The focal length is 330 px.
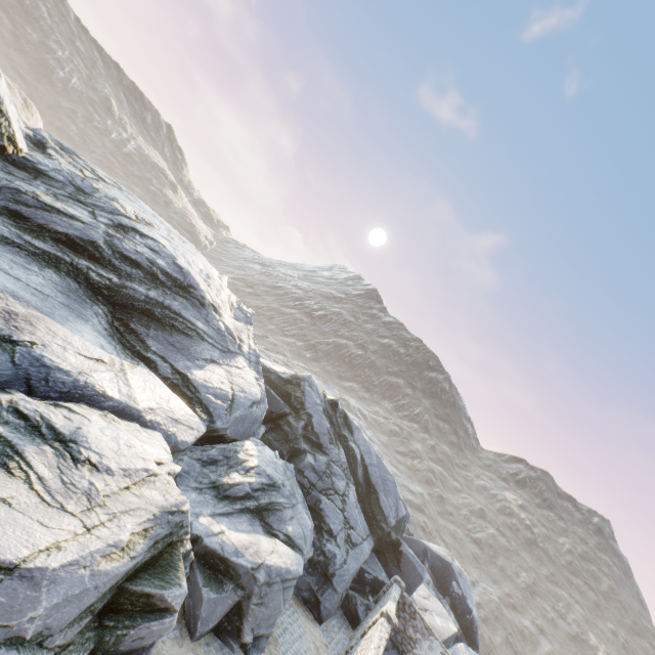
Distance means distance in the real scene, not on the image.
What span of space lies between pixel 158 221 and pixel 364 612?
77.1 ft

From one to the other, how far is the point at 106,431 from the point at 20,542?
3016 mm

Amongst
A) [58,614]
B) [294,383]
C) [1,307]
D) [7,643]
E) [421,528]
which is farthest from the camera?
[421,528]

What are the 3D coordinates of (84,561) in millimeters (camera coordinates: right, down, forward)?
(-3514, 3381, 4734)

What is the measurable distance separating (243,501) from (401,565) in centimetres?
1357

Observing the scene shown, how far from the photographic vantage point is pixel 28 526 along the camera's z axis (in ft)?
15.4

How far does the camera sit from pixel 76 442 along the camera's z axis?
6.31 meters

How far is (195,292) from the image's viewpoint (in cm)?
1534

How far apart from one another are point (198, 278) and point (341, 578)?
52.0ft

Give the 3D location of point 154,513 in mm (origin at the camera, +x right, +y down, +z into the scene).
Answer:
(-3277, 3509, 6188)

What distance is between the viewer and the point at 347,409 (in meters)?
61.5

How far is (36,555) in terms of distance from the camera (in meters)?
4.37

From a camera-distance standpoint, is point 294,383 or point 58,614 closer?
point 58,614

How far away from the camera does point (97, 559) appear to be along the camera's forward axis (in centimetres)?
491

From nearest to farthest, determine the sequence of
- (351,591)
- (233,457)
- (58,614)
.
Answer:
(58,614)
(233,457)
(351,591)

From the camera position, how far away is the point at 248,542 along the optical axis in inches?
426

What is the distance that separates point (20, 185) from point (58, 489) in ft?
36.3

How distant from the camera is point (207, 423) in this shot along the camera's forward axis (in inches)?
468

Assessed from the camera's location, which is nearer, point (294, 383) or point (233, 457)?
point (233, 457)

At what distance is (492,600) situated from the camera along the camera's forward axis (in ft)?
141

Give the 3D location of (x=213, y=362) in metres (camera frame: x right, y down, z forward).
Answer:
(-5.06, 1.56, 14.51)

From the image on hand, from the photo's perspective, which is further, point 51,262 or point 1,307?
point 51,262

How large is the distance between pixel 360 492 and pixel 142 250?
18.4m
